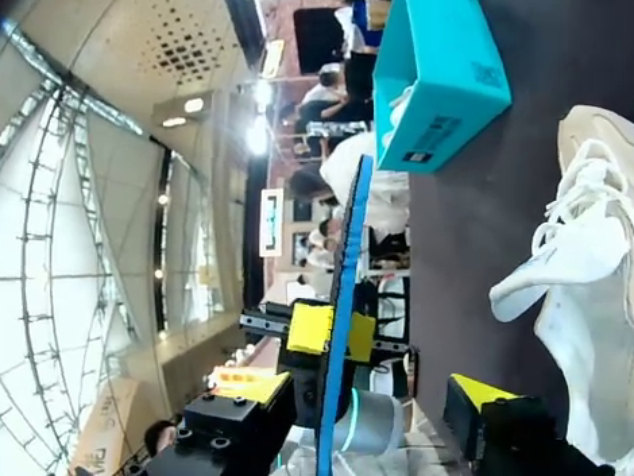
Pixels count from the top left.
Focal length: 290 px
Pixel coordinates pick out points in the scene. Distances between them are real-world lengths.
- How much is the distance from the spot at (263,109) to the spot at (155,294)?
- 4.43 metres.
- Tell me which of the spot at (150,387) and the spot at (155,294) sits nearer to the lens.
- The spot at (150,387).
- Depth reading at the spot at (490,372)?
- 0.35 metres.
- How far does the camera sit from the spot at (263,109)?
- 5.80 metres.
- how far away is the spot at (165,120) from the camera in this shot
- 5.23 metres.
- what depth is the spot at (486,122) at
- 0.36 metres.
- I want to know how far the spot at (352,247) is from the camera.
- 0.10 metres.
